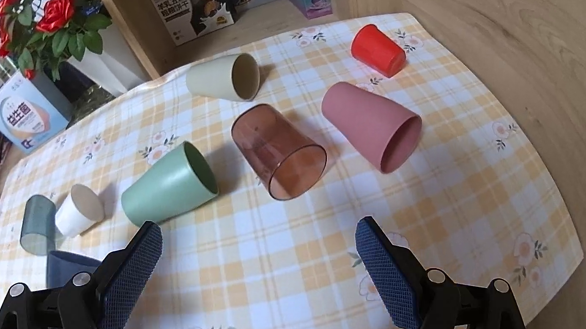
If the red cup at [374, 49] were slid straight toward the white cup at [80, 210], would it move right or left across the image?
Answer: left
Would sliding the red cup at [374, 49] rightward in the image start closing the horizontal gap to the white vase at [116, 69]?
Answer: no
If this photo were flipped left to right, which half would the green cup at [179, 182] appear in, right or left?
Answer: right
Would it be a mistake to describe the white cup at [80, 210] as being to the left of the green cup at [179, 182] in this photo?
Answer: no
